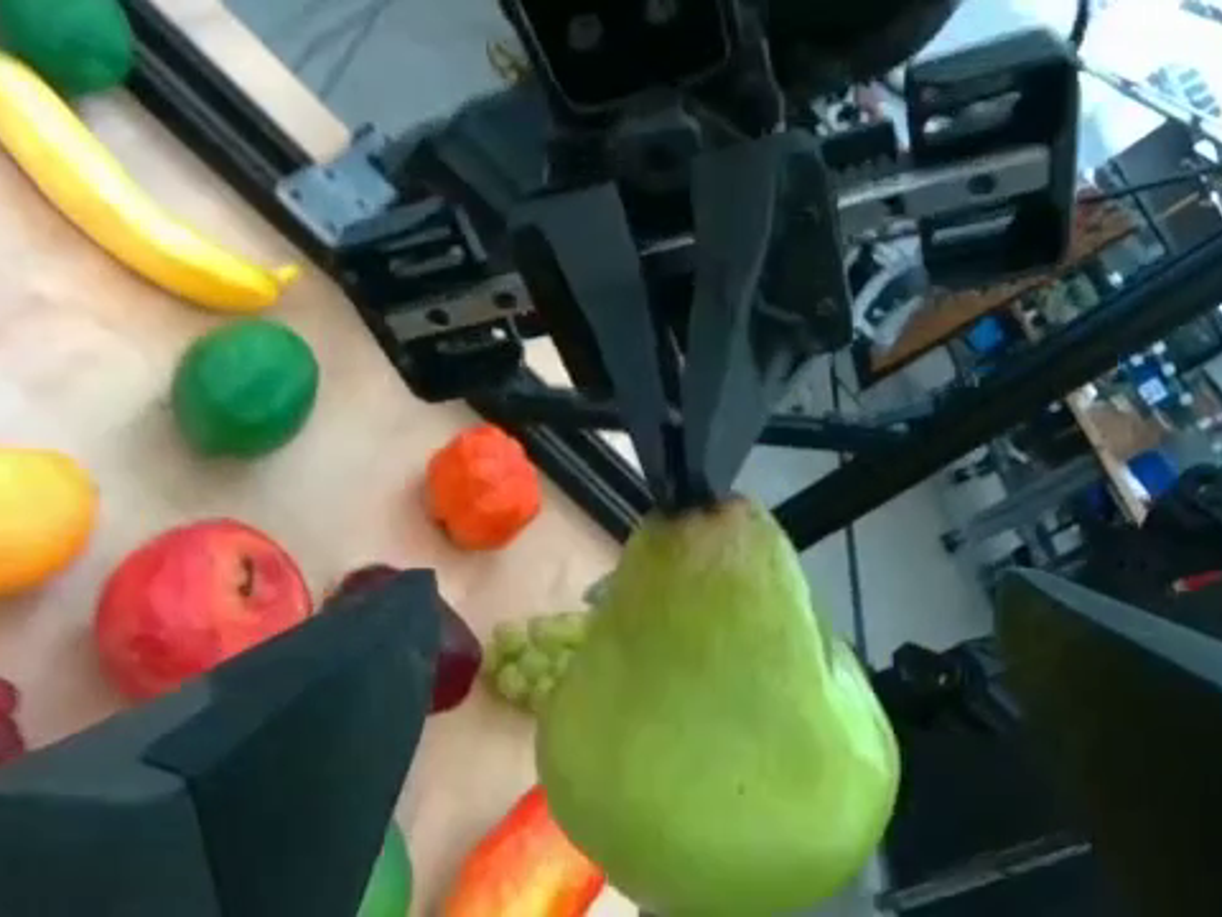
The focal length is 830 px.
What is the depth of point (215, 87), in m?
0.569
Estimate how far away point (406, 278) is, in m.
0.227
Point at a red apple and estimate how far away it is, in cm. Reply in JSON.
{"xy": [207, 594], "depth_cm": 31.6}
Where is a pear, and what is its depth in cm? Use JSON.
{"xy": [716, 737], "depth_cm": 15.4}
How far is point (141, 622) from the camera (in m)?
0.305
